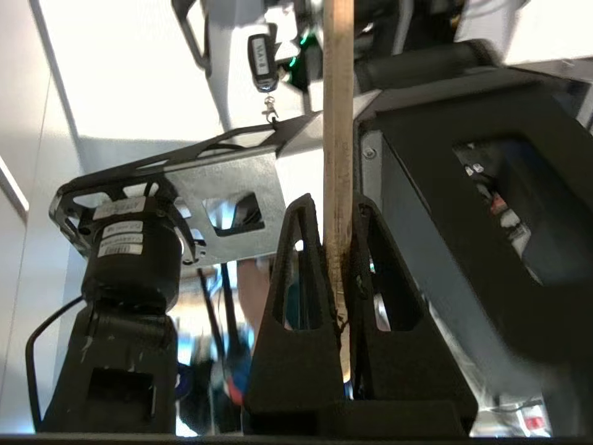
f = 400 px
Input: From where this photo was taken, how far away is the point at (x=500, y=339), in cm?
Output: 22.2 cm.
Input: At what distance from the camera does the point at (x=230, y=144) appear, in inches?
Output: 14.4 in.
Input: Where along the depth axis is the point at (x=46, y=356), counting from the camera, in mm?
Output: 714 mm.
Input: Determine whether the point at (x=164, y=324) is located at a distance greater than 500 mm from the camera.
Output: No.
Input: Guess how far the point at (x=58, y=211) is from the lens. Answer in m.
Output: 0.384 m.
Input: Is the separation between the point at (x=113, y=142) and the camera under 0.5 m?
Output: No.
